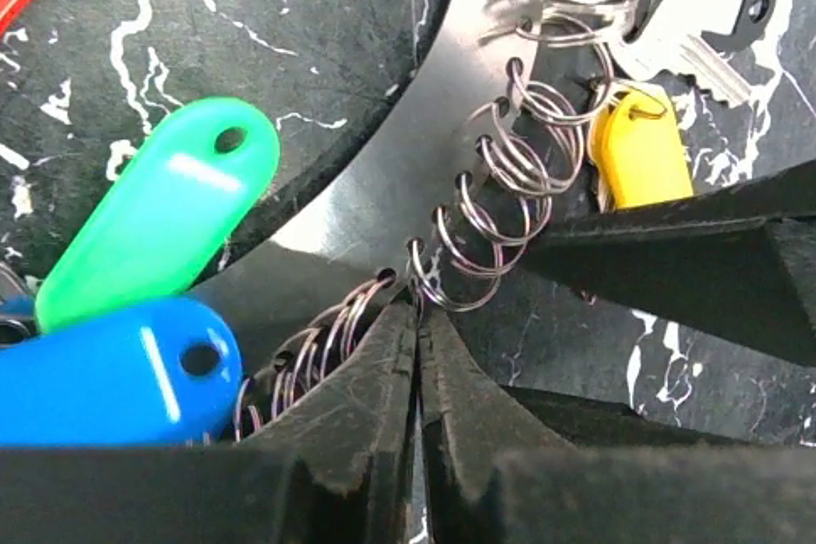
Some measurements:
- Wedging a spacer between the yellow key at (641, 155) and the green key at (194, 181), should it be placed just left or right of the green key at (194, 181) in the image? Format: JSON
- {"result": "right"}
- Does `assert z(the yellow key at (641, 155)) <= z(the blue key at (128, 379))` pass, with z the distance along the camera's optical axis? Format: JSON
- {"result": "no"}
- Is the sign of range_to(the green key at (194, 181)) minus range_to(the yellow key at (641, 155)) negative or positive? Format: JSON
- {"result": "negative"}
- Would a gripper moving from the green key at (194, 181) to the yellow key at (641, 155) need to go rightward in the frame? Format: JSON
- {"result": "yes"}
